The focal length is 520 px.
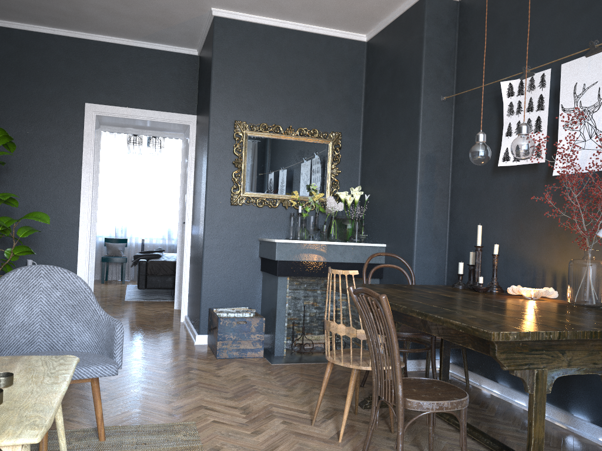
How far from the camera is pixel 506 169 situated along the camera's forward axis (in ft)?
11.6

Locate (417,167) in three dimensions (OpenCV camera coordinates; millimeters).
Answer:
(915, -524, 4085)

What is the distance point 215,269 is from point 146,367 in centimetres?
118

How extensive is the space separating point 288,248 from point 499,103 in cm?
192

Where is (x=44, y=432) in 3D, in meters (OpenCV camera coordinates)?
(-0.58, 0.45, 1.18)

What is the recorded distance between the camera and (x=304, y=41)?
16.2 ft

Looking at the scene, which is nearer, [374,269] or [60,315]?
[60,315]

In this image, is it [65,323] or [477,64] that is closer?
[65,323]

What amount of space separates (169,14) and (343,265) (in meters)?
2.81

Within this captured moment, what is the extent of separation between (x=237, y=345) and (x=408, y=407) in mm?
2370

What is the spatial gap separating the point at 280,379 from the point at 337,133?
97.4 inches

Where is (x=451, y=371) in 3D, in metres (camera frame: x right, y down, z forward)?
(1.15, 1.06, 4.00)

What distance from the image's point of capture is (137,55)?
18.3 ft

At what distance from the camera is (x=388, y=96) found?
4.63 meters

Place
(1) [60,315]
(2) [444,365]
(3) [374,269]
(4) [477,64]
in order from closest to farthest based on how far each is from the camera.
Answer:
(1) [60,315]
(2) [444,365]
(3) [374,269]
(4) [477,64]

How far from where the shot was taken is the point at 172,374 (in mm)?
3627

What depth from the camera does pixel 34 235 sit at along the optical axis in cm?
528

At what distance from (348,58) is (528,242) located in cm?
268

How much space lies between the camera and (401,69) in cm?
442

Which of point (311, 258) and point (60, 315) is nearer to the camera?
point (60, 315)

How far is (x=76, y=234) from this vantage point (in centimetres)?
540

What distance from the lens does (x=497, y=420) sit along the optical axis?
300 cm

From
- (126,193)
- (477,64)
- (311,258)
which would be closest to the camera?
(477,64)
